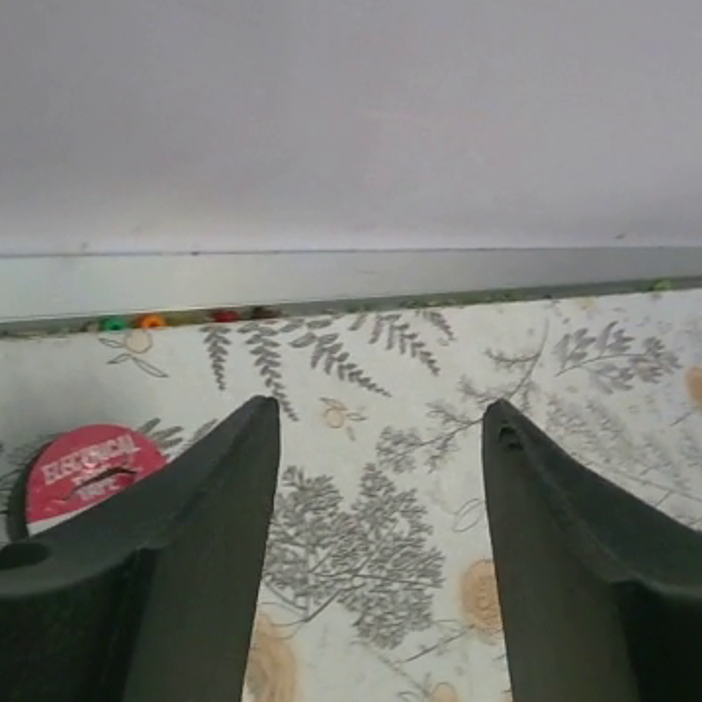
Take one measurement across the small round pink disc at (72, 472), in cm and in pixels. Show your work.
Physical span ~ 3.3 cm
Endpoints: (26, 496), (145, 436)
Span in the image = sqrt((145 - 26)**2 + (496 - 436)**2) = 133 px
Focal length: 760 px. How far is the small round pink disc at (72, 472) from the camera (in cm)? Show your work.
Depth = focal length * physical span / span in the image = 760 * 3.3 / 133 = 18.9 cm
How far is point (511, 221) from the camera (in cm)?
33.6
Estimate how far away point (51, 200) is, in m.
0.19
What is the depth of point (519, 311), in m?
0.35
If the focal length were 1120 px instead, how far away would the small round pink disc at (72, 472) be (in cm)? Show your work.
Depth = focal length * physical span / span in the image = 1120 * 3.3 / 133 = 27.8 cm
